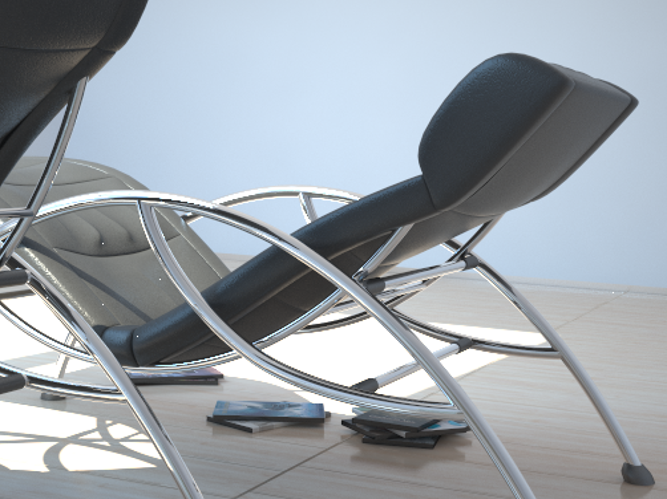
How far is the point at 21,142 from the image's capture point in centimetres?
217

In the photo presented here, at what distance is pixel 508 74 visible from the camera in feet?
6.91

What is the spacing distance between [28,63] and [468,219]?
3.10 ft

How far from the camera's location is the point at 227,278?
2.41 m

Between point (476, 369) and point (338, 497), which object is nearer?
point (338, 497)

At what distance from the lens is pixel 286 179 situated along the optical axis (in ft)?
25.2

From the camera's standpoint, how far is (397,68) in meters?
7.33

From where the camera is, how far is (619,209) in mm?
6824

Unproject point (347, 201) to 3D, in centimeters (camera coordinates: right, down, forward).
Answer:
(4, -12, 306)

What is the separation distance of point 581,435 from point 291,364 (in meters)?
1.26

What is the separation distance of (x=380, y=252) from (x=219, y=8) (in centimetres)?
582

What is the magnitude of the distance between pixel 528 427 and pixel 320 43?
463 centimetres

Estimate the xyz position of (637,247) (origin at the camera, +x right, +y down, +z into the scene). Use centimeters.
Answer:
(176, -1, 680)

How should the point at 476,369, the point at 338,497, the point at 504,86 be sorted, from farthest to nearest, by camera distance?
the point at 476,369
the point at 338,497
the point at 504,86

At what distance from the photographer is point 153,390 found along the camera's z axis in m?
3.66

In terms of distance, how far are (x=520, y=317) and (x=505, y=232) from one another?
1593mm

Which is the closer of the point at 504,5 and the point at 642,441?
the point at 642,441

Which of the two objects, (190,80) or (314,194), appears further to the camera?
(190,80)

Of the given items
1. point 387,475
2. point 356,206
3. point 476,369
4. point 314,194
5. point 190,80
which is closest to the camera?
point 356,206

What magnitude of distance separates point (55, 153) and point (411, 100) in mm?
5294

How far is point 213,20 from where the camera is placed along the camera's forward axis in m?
7.84

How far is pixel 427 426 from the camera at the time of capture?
10.2 ft

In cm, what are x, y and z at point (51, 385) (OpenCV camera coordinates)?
(-55, 26, 227)
